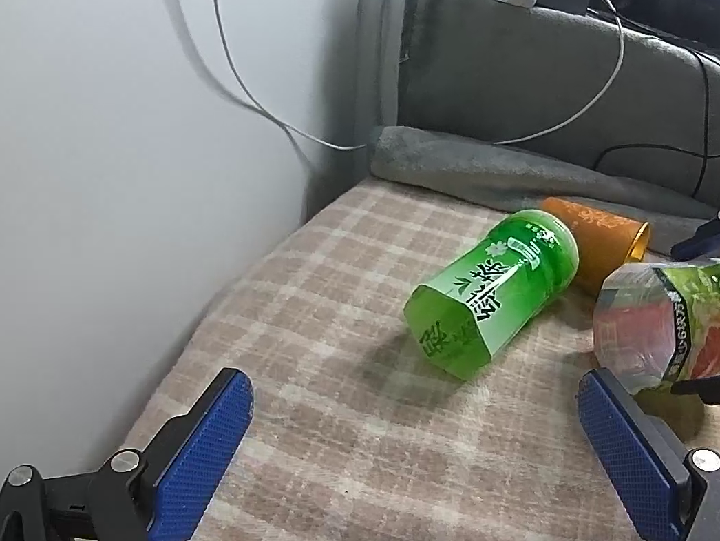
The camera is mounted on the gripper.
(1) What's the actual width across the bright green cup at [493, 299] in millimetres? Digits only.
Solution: 56
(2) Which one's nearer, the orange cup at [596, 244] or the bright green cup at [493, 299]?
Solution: bright green cup
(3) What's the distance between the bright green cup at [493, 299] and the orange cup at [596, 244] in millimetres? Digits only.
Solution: 112
